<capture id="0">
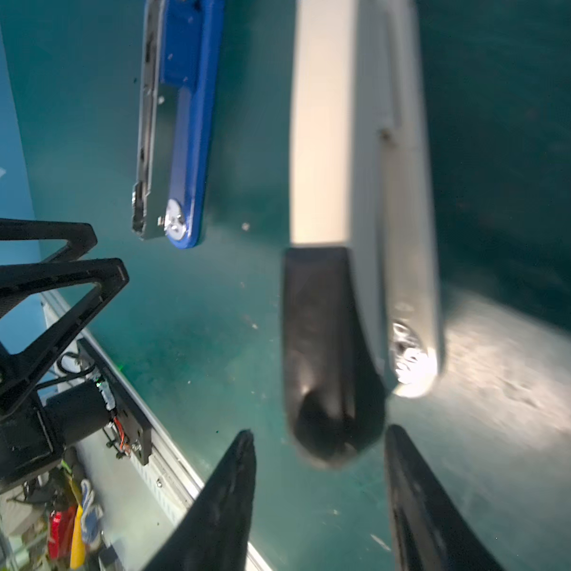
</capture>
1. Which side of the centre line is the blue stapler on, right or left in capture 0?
left
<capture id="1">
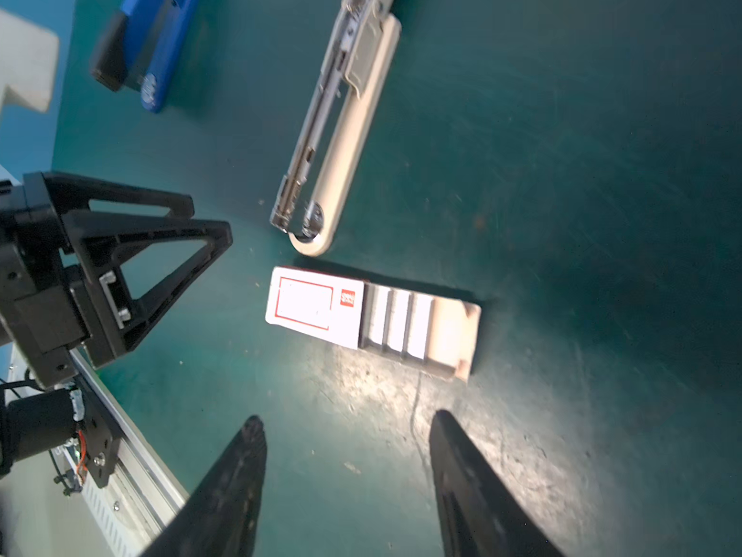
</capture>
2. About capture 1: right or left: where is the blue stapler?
left
